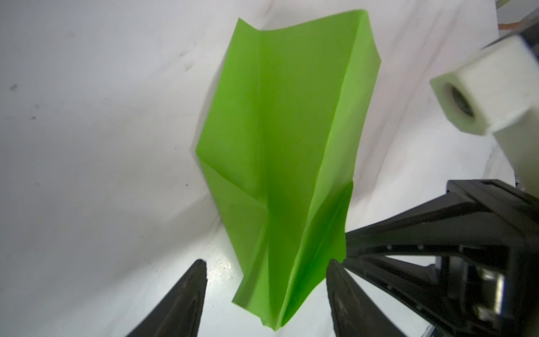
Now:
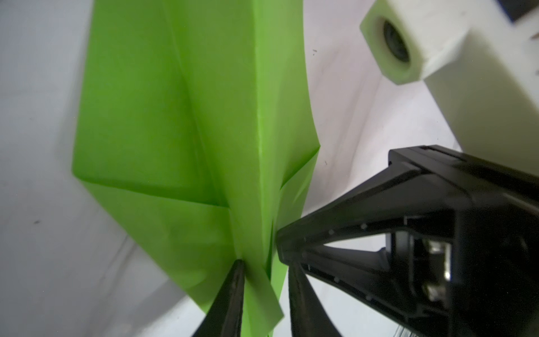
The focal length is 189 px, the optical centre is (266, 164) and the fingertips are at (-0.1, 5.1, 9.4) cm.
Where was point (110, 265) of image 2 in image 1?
[208, 227]
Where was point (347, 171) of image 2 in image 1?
[373, 182]
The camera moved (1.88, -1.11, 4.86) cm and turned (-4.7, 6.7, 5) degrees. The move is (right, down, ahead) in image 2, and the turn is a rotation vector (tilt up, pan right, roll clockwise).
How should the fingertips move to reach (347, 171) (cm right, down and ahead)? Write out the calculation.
In image 1: (373, 182)
Lens distortion: small, but non-square pixels can throw off triangulation
Depth by eye: about 16.0 cm
Right of the camera = (x - centre x) * depth / focal length = (347 - 266) * 16.0 / 189 = 6.9 cm
Down from the camera = (y - centre y) * depth / focal length = (171 - 164) * 16.0 / 189 = 0.6 cm
Offset = (right, down, depth) - fingertips = (6.9, 0.6, 16.0) - (-0.1, 5.1, 9.4) = (7.0, -4.5, 6.6) cm
Would the fingertips close on that exact spot? no
